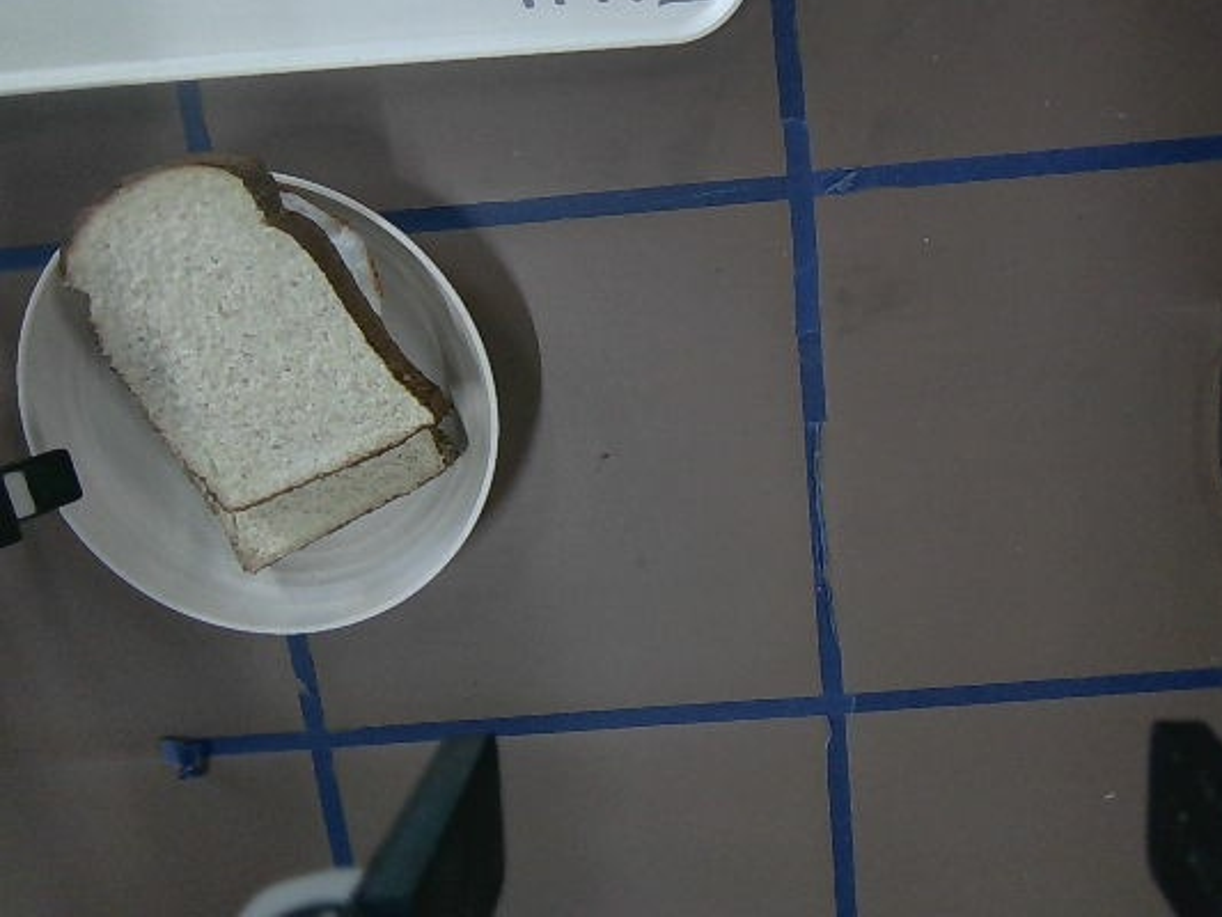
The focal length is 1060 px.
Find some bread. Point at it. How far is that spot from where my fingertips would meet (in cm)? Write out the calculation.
Where the fingertips would meet: pixel (819, 758), depth: about 16.0 cm
Bread: pixel (237, 326), depth: about 42.2 cm
Ahead = object depth - fingertip depth = 42.2 - 16.0 = 26.2 cm
Right of the fingertips: about -21.4 cm
Down from the fingertips: about -7.3 cm
Straight-line distance = sqrt(ahead^2 + right^2 + down^2) = sqrt(26.2^2 + (-21.4)^2 + (-7.3)^2) = 34.6 cm
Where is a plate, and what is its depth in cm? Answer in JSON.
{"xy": [145, 521], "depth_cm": 46.4}
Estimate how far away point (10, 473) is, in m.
0.375
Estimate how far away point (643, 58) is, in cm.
42.4
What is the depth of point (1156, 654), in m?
0.484
